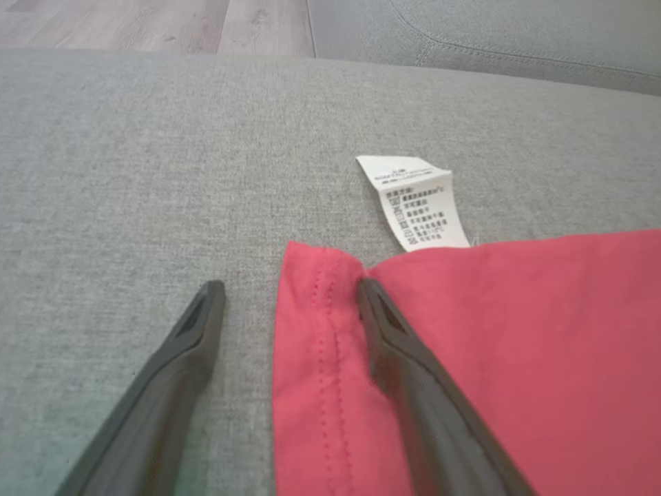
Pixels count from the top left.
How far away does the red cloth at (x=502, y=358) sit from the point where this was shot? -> 98 mm
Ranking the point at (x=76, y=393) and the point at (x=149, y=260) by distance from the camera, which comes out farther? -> the point at (x=149, y=260)
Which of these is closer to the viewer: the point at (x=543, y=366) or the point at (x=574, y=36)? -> the point at (x=543, y=366)
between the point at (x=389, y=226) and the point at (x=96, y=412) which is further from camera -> the point at (x=389, y=226)
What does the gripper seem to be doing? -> It seems to be handling a piece of fabric, perhaps to fold or move it.
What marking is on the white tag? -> The white tag has small dark printed text on it.
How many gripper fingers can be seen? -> Two gripper fingers can be seen.
